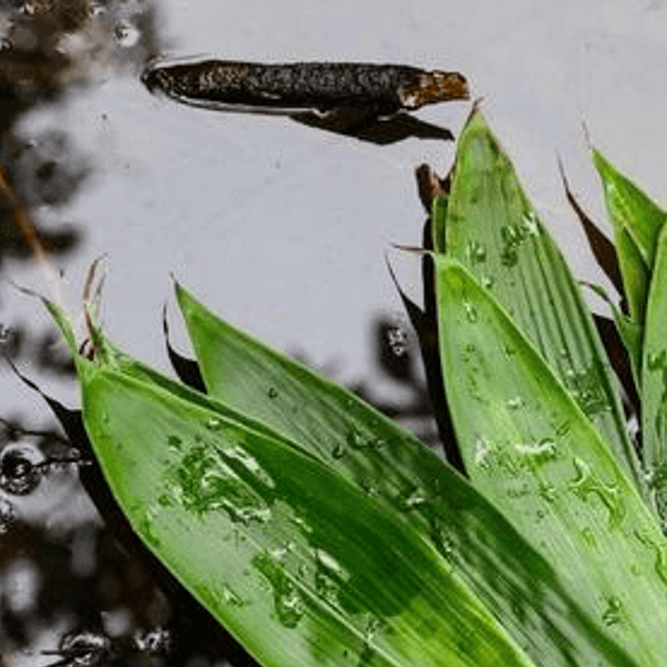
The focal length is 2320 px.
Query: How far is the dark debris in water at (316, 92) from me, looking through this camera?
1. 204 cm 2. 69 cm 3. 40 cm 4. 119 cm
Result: 2
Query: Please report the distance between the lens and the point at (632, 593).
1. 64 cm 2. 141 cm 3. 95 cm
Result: 1
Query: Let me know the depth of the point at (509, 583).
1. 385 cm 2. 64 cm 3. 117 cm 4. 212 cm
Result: 2
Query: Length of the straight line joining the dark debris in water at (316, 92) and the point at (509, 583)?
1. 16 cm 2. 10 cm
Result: 1
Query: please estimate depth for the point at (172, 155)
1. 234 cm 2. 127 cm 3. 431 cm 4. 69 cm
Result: 4
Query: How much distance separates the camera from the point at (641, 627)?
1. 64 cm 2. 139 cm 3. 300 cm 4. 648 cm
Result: 1
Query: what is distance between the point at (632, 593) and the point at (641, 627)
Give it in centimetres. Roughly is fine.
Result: 1 cm
